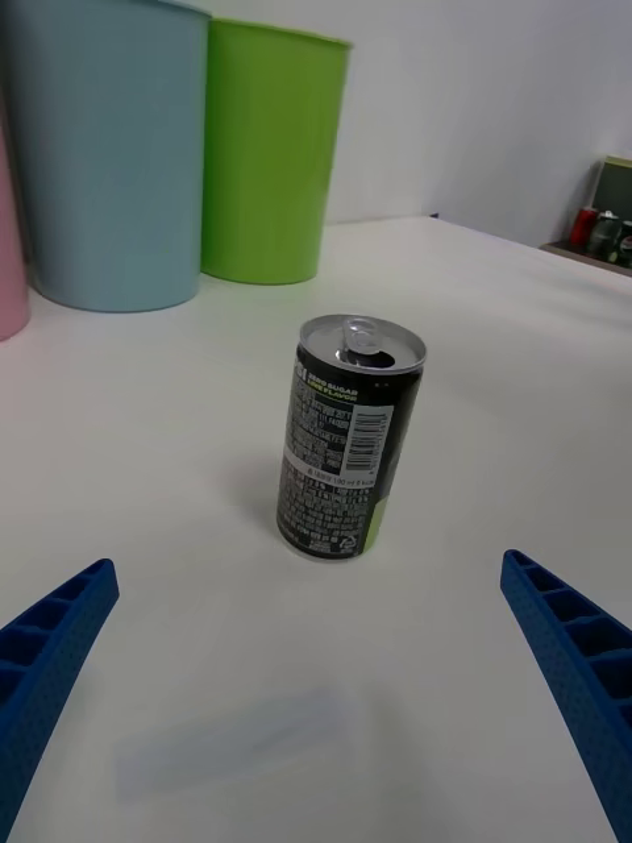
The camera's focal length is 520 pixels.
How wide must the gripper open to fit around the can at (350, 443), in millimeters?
Approx. 49 mm
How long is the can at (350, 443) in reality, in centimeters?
Approx. 11.1 cm
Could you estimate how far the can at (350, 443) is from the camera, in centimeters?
Approx. 20.5 cm
